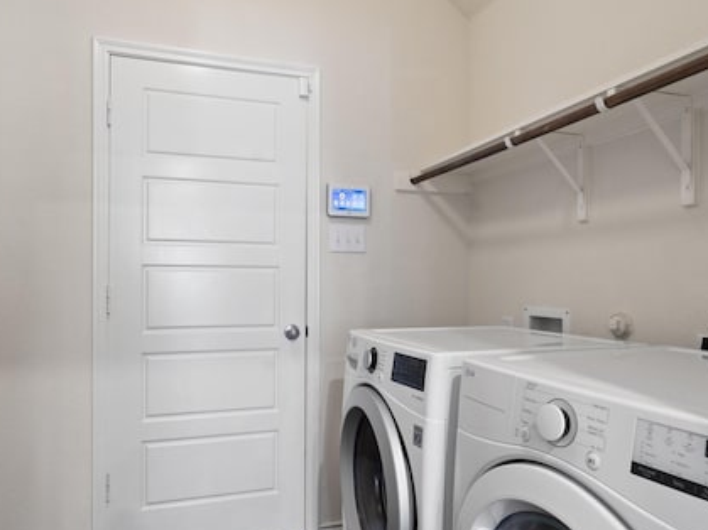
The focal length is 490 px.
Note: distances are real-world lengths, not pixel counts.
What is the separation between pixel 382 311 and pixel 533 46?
126 cm

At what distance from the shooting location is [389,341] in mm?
1384

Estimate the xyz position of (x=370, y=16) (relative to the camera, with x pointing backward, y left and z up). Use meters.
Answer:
(-2.25, -0.07, 1.13)

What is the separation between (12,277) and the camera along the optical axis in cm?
173

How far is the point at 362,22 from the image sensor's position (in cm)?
224

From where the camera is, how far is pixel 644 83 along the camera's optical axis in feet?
3.94

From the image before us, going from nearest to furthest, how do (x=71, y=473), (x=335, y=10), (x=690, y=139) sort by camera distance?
(x=690, y=139) → (x=71, y=473) → (x=335, y=10)

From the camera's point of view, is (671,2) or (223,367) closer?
(671,2)

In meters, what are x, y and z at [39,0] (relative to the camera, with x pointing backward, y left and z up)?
(-1.79, 1.16, 0.97)

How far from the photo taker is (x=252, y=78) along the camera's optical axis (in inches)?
81.2

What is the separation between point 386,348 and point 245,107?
4.10 feet

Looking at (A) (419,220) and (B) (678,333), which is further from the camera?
(A) (419,220)

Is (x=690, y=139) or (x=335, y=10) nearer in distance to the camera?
(x=690, y=139)

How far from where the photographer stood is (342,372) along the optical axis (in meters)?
2.14

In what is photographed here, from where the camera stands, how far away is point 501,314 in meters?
2.14

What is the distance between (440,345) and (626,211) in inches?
31.0

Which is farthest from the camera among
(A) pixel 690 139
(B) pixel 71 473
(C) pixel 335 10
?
(C) pixel 335 10

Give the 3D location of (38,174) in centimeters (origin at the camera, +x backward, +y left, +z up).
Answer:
(-177, 117, 33)

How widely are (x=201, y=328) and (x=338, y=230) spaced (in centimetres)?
72

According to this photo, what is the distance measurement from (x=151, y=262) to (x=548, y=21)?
1807 millimetres

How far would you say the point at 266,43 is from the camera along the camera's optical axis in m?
2.09

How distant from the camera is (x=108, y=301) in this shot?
1.83 metres

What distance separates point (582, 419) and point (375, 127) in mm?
1754
